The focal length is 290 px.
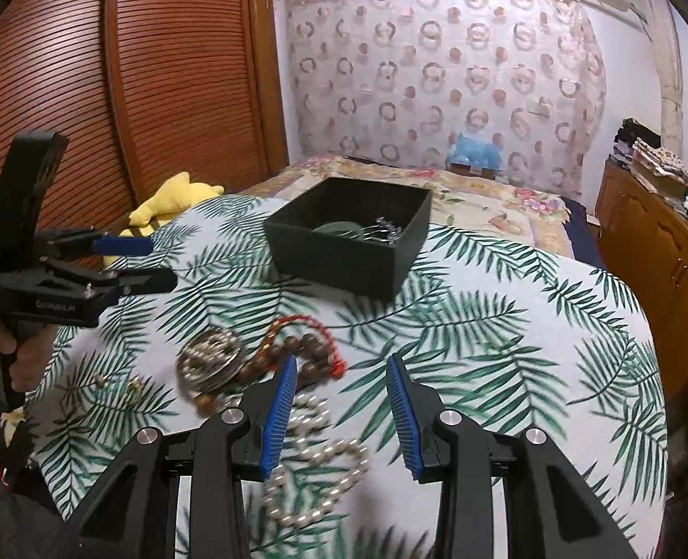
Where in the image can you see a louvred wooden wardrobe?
(121, 89)

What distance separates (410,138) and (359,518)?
217.1 cm

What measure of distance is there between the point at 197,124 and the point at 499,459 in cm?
128.1

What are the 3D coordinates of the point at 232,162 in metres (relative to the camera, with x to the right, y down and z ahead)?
(-0.506, -0.538, 1.186)

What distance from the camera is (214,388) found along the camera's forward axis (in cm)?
17.8

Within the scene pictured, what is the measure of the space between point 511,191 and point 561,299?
3.859 ft

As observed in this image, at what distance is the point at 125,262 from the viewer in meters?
0.342

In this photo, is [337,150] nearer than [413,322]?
No

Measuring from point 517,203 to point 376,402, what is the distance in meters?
1.230

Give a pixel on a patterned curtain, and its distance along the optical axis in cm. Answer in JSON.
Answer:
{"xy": [442, 80], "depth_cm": 154.7}

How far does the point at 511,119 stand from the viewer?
59.01 inches

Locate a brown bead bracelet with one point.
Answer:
[305, 349]

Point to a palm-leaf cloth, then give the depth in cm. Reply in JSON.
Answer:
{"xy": [509, 330], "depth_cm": 20.7}

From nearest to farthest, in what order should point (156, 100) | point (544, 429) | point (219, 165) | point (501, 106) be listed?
point (544, 429) < point (156, 100) < point (219, 165) < point (501, 106)

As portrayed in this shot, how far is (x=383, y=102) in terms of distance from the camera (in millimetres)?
1804

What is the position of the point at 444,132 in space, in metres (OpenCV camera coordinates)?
(0.700, -1.036, 1.770)

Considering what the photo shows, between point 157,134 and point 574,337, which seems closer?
point 574,337

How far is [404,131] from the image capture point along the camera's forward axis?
1.881 meters

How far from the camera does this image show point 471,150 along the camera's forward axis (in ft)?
5.610

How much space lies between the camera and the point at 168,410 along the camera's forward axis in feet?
0.559

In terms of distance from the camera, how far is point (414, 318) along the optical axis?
228 millimetres

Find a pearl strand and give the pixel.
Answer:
(319,467)
